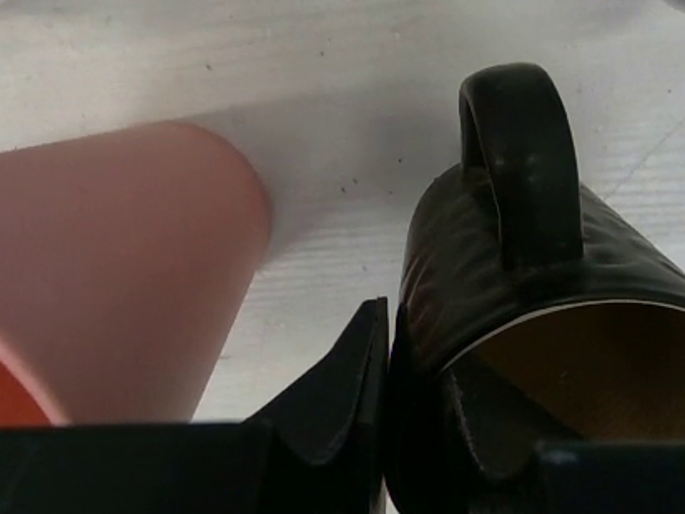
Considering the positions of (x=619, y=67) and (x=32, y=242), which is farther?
(x=619, y=67)

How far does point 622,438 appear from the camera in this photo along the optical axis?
5.61 inches

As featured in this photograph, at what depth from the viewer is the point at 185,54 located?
0.196 metres

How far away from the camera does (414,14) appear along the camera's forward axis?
0.179 meters

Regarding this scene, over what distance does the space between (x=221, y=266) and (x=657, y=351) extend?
0.333ft

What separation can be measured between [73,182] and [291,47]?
86 millimetres

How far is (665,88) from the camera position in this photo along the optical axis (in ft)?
0.574

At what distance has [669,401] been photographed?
0.449ft

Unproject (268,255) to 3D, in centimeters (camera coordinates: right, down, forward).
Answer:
(-2.4, -0.1, 21.9)

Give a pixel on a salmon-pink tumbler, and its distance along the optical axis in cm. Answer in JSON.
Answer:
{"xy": [70, 255], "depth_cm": 10.7}

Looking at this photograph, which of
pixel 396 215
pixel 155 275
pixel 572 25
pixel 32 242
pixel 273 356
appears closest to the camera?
pixel 32 242

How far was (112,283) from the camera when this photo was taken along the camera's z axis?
111 millimetres

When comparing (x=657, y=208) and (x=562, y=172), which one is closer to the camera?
(x=562, y=172)

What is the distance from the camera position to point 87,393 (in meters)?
0.094

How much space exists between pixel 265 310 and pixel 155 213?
96 millimetres

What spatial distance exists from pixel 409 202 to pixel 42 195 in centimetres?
11.3

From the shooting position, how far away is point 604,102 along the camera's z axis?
0.589 feet

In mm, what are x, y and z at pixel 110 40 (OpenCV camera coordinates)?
(-69, -65, 199)
